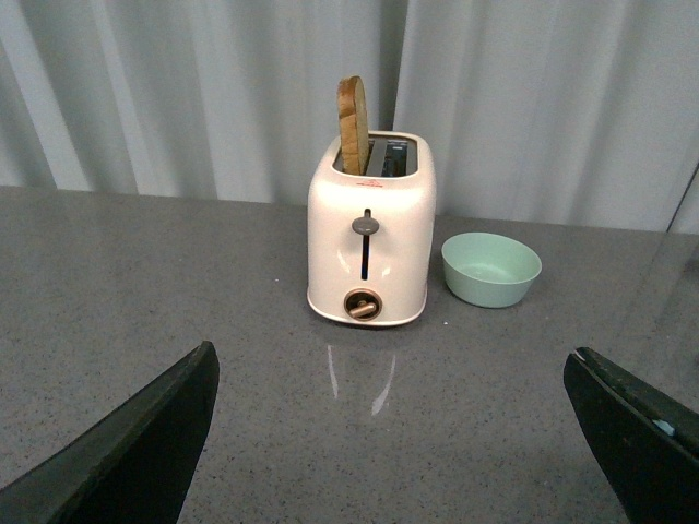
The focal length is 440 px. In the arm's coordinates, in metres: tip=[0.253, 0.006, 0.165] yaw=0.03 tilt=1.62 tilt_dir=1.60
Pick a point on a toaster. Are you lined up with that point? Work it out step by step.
Toaster: at (372, 218)
Spot straight below the gripper: below the picture
Error right in the picture ≈ 0.016 m
Error up in the picture ≈ 0.287 m
Picture right, in the arm's axes = (cos(yaw), sin(yaw)) = (cos(0.03), sin(0.03)) = (1.000, 0.030)
Picture up, in the arm's axes = (-sin(yaw), cos(yaw)) = (-0.030, 1.000)
Move = error right · picture right + error up · picture up = 0.016 · (1.000, 0.030) + 0.287 · (-0.030, 1.000) = (0.007, 0.287) m
New position = tip + move = (0.253, 0.006) + (0.007, 0.287) = (0.260, 0.293) m
Distance to move = √(0.007² + 0.287²) = 0.287 m
Lined up (within 0.02 m)? 0.287 ≥ 0.02, so no
